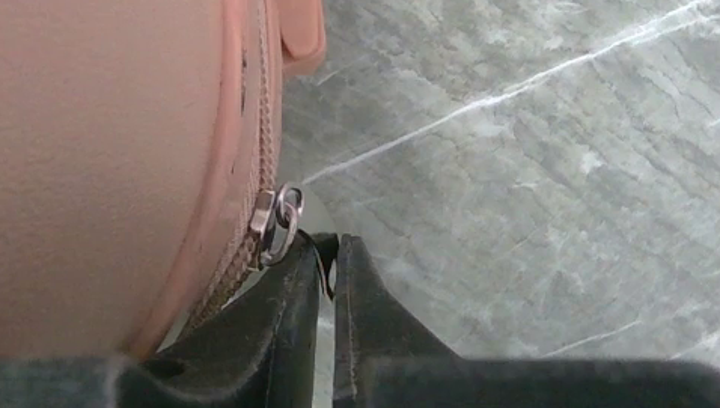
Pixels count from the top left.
**Question:** At what distance from the camera does the surface at column 668, row 94 appear? Round it.
**Answer:** 24 centimetres.

**Question:** What is the distance between the camera and the surface at column 642, row 289? Round it.
**Answer:** 24 centimetres.

**Question:** How much distance lies between the surface at column 589, row 289 and the surface at column 689, row 252, point to point? Round it.
**Answer:** 4 centimetres.

**Question:** Give me the depth of the surface at column 392, row 51. Round it.
**Answer:** 24 centimetres.

**Question:** How far is the surface at column 627, row 345 from where the picture was taken? Round it.
**Answer:** 24 centimetres.

**Question:** Could you estimate how far the surface at column 350, row 92 is from the camera? Round it.
**Answer:** 24 centimetres.

